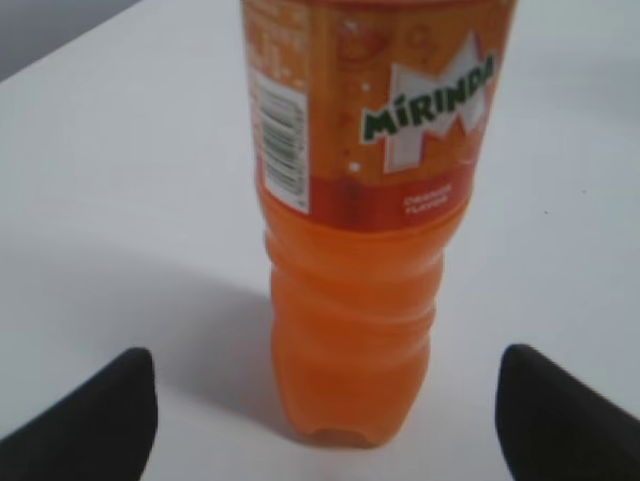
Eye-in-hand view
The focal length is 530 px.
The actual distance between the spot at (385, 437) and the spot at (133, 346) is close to 0.106 m.
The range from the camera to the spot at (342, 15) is 0.088 m.
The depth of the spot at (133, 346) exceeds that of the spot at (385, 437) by 0.030 m.
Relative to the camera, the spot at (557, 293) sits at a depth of 0.239 m.
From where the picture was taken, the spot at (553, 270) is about 0.249 m away.
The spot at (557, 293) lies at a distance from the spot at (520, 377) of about 0.147 m.
